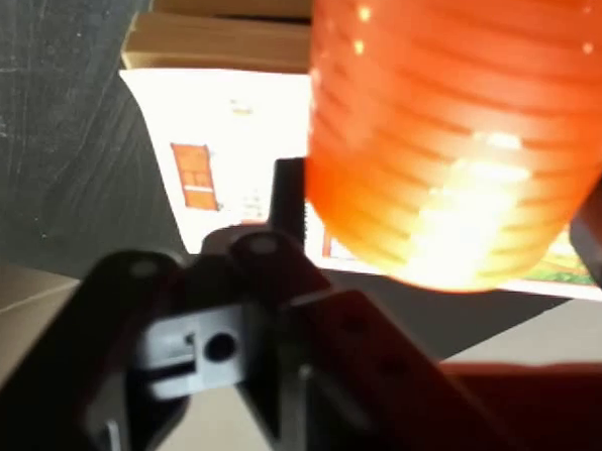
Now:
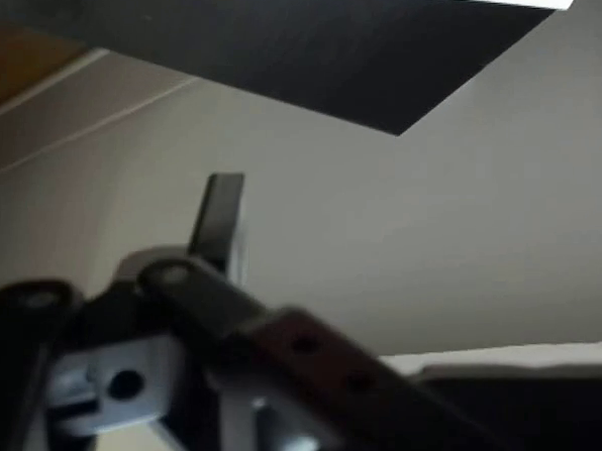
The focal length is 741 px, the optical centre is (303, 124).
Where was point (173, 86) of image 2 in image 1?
hidden
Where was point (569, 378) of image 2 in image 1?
on the gripper
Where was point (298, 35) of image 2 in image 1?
hidden
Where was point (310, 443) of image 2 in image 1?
on the gripper
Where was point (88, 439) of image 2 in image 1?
on the gripper
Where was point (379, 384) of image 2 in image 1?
on the gripper
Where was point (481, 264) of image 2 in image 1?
out of view
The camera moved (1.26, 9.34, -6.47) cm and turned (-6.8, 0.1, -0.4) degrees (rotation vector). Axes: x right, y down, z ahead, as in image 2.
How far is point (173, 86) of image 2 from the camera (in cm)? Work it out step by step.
Match in image 1: hidden, so can't triangulate
Depth ≈ 111.4 cm
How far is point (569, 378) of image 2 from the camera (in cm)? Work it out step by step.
Match in image 1: it moves with the camera, so can't triangulate
Depth ≈ 9.4 cm
